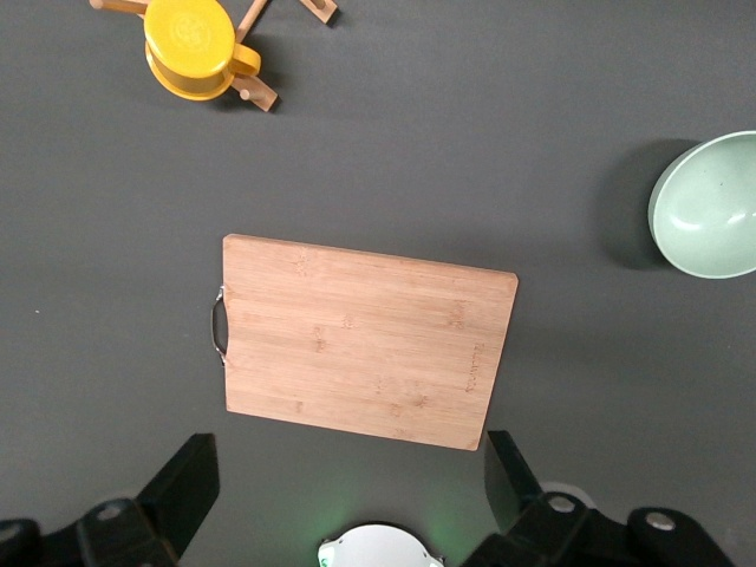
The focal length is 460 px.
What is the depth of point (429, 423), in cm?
57.5
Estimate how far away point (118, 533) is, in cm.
9.6
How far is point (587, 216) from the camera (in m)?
0.48
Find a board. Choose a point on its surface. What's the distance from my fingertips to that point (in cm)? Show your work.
Where the fingertips would meet: pixel (352, 461), depth ≈ 16.4 cm
Board: pixel (365, 343), depth ≈ 54.2 cm
Forward = object depth - fingertip depth = 54.2 - 16.4 = 37.8 cm
Right of the fingertips ≈ -0.9 cm
Down from the fingertips ≈ 0.2 cm
Straight-line distance = √(forward² + right² + down²) = √(37.8² + (-0.9)² + 0.2²) = 37.8 cm
